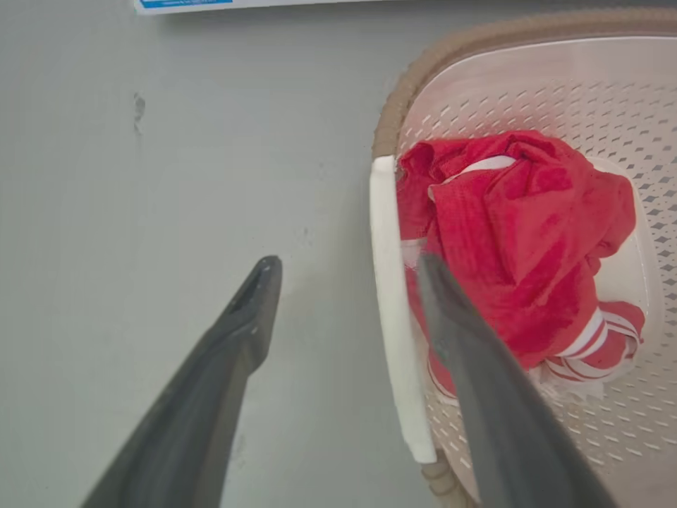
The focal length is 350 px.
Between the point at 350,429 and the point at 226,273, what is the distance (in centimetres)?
16.9

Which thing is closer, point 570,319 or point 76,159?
point 570,319

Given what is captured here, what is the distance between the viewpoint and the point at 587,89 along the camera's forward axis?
210mm

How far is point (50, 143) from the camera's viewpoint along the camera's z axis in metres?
0.32

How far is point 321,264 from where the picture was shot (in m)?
0.31

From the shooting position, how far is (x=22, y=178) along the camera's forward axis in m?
0.32

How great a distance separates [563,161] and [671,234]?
0.16 metres

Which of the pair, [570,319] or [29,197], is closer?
[570,319]

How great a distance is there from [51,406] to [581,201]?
0.44 metres

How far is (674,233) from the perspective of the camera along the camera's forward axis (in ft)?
0.93

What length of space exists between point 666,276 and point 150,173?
1.566 ft

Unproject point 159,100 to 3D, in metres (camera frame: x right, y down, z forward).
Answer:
(-0.165, -0.142, 0.322)

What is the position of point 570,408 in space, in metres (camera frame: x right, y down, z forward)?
(0.179, 0.120, 0.257)

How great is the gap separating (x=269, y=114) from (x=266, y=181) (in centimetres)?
6.4

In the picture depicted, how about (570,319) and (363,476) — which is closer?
(570,319)

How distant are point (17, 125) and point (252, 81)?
22.1 centimetres

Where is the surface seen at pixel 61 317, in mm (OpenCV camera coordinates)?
(-237, 54, 304)

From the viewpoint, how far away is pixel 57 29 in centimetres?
32.9

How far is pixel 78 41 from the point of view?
32.8 centimetres

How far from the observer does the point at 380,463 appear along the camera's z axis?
291mm

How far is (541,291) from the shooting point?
0.714 feet
